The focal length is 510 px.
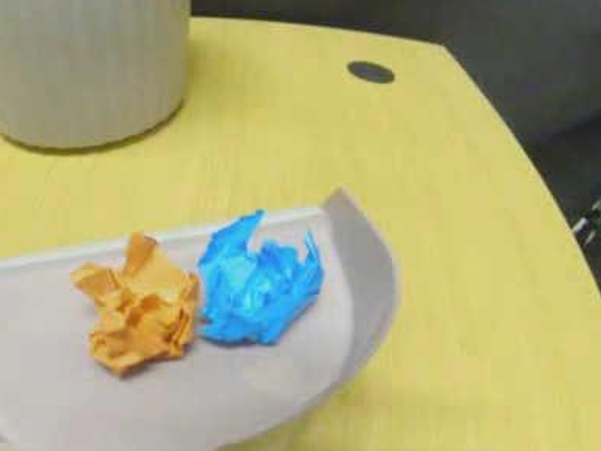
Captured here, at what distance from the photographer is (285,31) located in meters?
0.635

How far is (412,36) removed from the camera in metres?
0.659

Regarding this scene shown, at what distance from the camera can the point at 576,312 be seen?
1.168 ft

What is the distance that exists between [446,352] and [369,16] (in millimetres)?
523

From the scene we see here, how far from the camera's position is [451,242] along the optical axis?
383 millimetres

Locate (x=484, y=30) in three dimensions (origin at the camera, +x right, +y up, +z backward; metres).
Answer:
(0.276, 0.307, -0.637)

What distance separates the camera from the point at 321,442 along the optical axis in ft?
0.792

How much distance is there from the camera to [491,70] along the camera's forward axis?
68.8 centimetres

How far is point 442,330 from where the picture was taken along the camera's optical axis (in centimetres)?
31.6

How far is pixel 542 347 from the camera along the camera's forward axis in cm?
32.3

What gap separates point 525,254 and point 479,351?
127 millimetres

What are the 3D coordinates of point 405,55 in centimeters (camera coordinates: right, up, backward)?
(15.1, 25.3, -63.7)

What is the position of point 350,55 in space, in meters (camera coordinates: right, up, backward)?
(0.075, 0.237, -0.604)

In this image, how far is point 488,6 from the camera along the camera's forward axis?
0.606 m
